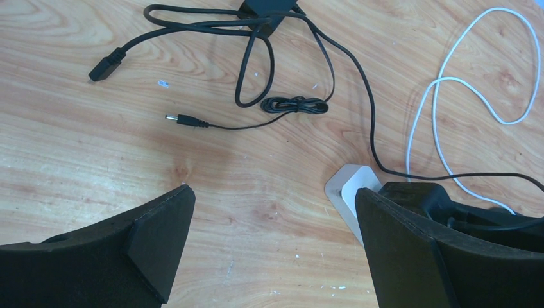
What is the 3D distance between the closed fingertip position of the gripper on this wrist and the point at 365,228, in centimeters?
4.9

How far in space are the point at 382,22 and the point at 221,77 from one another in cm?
20.8

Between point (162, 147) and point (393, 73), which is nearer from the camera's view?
point (162, 147)

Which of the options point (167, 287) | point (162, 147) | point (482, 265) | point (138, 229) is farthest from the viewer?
point (162, 147)

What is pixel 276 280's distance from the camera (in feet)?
0.888

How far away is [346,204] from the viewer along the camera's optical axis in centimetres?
26.9

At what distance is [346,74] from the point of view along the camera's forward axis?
0.989ft

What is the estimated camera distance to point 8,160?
0.621ft

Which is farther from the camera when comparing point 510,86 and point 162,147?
point 510,86

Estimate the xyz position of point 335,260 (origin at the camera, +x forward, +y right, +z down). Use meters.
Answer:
(0.298, 0.063, 0.112)

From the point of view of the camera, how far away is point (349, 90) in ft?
0.995

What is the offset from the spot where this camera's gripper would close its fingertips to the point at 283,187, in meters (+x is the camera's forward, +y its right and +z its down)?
(0.124, 0.007, 0.012)

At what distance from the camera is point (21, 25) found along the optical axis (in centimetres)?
19.1

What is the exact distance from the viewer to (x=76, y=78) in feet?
0.670

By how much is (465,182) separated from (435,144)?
0.081 metres

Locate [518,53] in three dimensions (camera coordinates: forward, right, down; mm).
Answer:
(432, 382, -163)

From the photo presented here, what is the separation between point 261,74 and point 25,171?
0.648ft

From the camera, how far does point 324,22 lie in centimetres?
29.0

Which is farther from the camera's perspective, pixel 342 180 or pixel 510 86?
pixel 510 86

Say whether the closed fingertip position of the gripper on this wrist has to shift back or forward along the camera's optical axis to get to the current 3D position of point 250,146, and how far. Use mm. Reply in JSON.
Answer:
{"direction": "forward", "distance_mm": 110}

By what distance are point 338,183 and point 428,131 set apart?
0.538 feet

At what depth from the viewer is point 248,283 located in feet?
0.851

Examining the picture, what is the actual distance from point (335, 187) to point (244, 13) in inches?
7.15

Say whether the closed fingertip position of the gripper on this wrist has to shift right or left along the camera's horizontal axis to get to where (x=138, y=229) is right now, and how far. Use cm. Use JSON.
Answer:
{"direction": "left", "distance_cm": 4.5}

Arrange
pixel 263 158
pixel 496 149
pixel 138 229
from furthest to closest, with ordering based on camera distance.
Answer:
pixel 496 149 → pixel 263 158 → pixel 138 229

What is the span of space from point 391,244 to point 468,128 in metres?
0.369

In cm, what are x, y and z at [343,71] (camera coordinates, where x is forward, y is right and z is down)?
(30.0, 7.2, -9.3)
